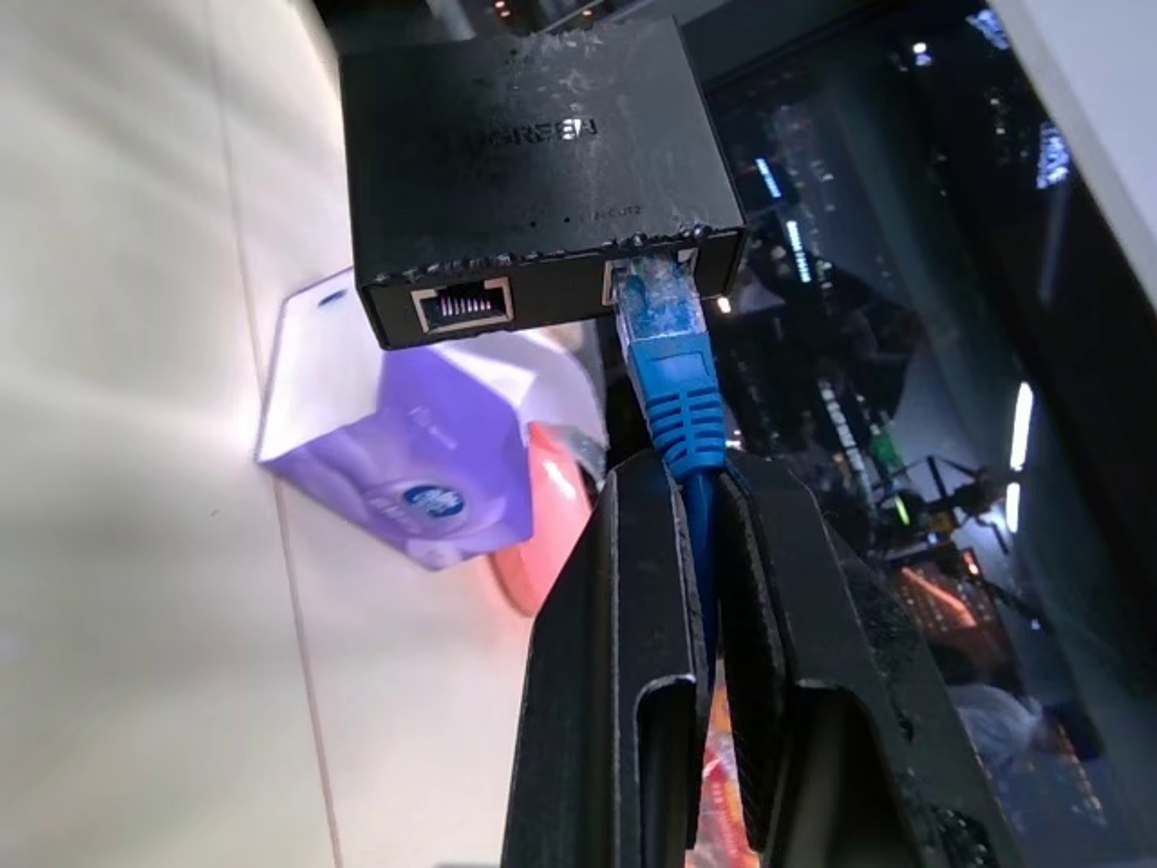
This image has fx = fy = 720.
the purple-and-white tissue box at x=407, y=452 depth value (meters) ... 0.305
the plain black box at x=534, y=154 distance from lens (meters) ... 0.116
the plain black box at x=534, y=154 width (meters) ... 0.060
